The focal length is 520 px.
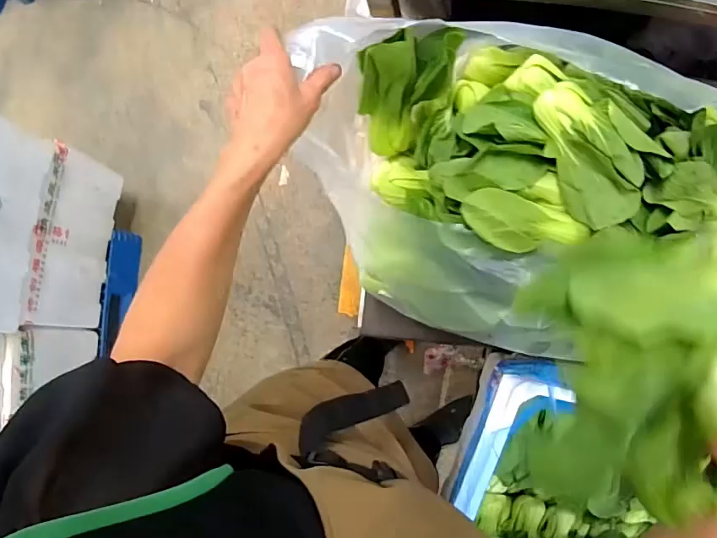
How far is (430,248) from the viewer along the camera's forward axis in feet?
1.63

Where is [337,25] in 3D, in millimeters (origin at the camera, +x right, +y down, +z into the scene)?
(-23, -235, 467)

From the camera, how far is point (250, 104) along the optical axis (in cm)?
39.8

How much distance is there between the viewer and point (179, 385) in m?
0.31

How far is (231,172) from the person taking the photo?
38.4 centimetres

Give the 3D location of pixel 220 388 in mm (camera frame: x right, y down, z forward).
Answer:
(-413, 363, 1491)

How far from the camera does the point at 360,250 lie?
0.57 m

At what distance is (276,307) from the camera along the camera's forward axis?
1442mm

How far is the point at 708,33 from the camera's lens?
0.98 m

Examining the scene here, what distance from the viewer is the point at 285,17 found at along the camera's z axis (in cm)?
151.9

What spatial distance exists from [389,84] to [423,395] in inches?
38.00

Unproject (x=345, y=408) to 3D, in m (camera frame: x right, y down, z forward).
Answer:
(-0.014, 0.140, 0.508)

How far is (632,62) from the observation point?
51.8cm
